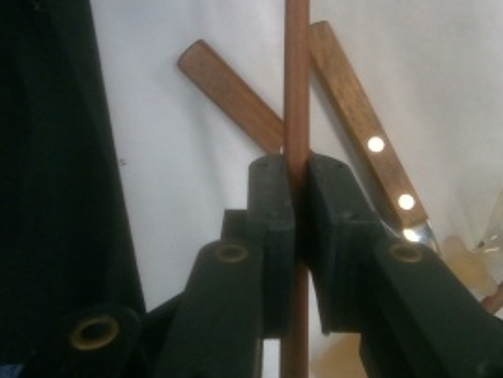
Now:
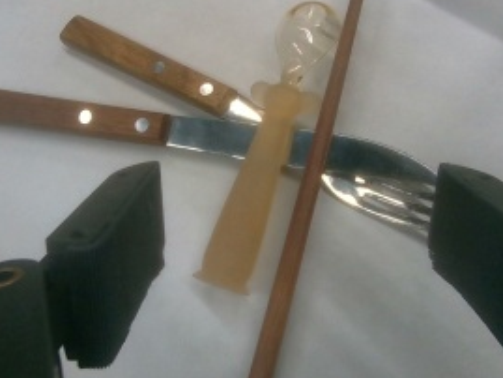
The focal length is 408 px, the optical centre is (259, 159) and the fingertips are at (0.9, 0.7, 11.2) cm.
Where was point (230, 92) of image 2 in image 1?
[423, 219]
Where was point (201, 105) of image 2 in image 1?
[391, 211]
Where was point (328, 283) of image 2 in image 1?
out of view
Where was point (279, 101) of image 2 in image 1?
[464, 268]
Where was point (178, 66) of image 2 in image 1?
[393, 156]
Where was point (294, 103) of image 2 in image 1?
[474, 278]
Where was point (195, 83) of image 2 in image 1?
[400, 188]
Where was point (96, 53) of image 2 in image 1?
[324, 80]
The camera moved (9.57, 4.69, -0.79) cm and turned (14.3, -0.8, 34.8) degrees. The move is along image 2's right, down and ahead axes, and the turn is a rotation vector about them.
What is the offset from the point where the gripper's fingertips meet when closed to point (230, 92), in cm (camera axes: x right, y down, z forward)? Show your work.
Match in image 1: (423, 219)
Lens distortion: small
With the camera's turn undone = (423, 219) rotated by (-14.3, 0.8, -34.8) degrees = (471, 209)
Parallax in x = 471 − 230 = 241 px
Pixels from centre = 471 − 259 = 212 px
Depth = (focal length × move right − pixels from centre × move ahead) / parallax = (408 × 9.57 − 212 × (-0.79)) / 241 = (3904.56 − (-167.48)) / 241 = 4072.04 / 241 = 16.9 cm
Right of the camera = (x − centre x) × depth / focal length = (230 − 259) × 16.9 / 408 = -1.2 cm
Down from the camera = (y − centre y) × depth / focal length = (92 − 159) × 16.9 / 408 = -2.8 cm
Offset = (right, down, depth) − fingertips = (-1.2, -2.8, 16.9) − (0.9, 0.7, 11.2) = (-2.1, -3.5, 5.7) cm
Would closing now pinch that exact spot? no
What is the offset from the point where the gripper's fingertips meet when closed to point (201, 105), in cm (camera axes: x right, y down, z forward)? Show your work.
Match in image 1: (391, 211)
Lens distortion: small
With the camera's turn undone = (391, 211) rotated by (-14.3, 0.8, -34.8) degrees = (439, 221)
Parallax in x = 439 − 201 = 238 px
Pixels from centre = 439 − 259 = 180 px
Depth = (focal length × move right − pixels from centre × move ahead) / parallax = (408 × 9.57 − 180 × (-0.79)) / 238 = (3904.56 − (-142.2)) / 238 = 4046.76 / 238 = 17.0 cm
Right of the camera = (x − centre x) × depth / focal length = (201 − 259) × 17.0 / 408 = -2.4 cm
Down from the camera = (y − centre y) × depth / focal length = (105 − 159) × 17.0 / 408 = -2.2 cm
Offset = (right, down, depth) − fingertips = (-2.4, -2.2, 17.0) − (0.9, 0.7, 11.2) = (-3.3, -2.9, 5.8) cm
Would closing now pinch that exact spot? no
